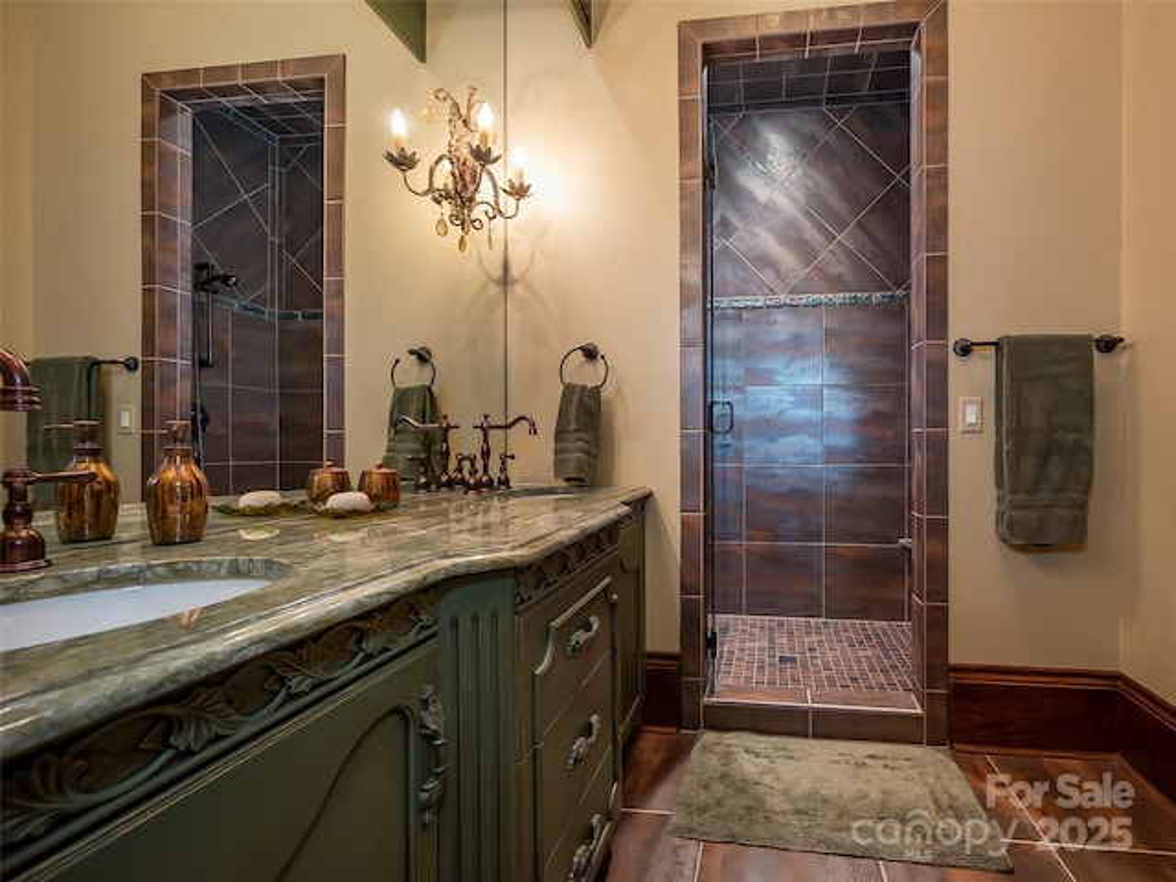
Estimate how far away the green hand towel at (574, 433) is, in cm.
257.2
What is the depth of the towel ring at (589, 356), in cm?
272.3
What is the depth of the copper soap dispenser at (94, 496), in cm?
104.4
